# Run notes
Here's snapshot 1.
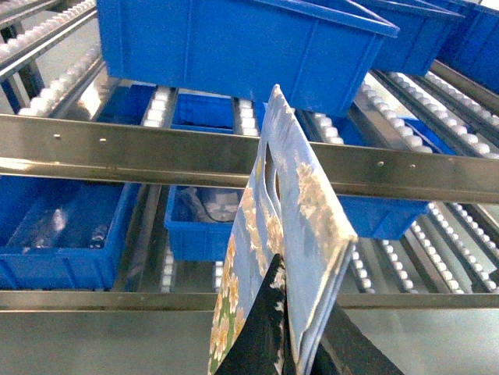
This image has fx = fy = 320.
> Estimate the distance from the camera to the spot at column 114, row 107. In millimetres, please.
539 millimeters
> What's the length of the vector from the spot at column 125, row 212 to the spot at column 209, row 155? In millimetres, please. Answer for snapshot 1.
523 millimeters
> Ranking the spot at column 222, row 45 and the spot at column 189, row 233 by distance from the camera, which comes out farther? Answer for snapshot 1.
the spot at column 189, row 233
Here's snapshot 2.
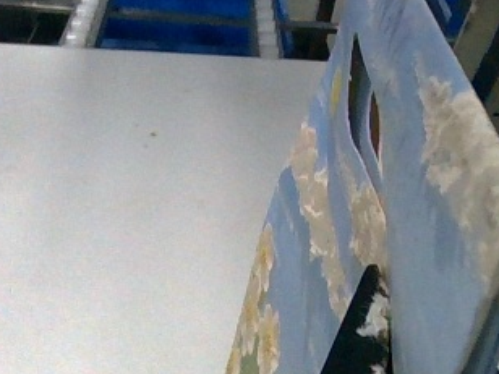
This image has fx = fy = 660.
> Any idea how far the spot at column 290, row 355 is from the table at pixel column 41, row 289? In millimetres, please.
373 millimeters
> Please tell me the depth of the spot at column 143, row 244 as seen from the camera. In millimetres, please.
521 millimeters
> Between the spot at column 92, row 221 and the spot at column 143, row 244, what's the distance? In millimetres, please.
45 millimeters
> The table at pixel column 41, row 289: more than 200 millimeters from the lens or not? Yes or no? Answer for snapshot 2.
yes
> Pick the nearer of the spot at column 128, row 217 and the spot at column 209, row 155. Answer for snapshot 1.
the spot at column 209, row 155
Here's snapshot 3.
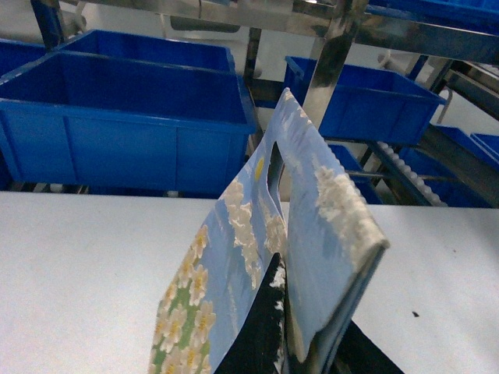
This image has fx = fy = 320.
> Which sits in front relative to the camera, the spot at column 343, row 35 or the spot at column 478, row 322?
the spot at column 343, row 35
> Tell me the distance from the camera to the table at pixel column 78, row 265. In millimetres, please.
456 millimeters
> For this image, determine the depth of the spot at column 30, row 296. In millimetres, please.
416 millimeters
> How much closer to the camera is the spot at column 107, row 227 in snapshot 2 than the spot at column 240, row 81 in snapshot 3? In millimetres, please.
249 millimeters
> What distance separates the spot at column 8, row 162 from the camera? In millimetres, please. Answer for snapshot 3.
555 millimeters
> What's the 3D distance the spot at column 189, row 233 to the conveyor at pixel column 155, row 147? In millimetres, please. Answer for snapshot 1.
443 millimeters
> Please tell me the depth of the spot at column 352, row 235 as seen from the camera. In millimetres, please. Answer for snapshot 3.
65 millimeters
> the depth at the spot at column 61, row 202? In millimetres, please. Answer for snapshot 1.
1037 millimeters
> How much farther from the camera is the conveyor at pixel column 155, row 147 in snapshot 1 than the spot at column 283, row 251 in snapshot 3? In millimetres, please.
336 millimeters
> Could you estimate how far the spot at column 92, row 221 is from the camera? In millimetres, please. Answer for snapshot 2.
532 millimeters
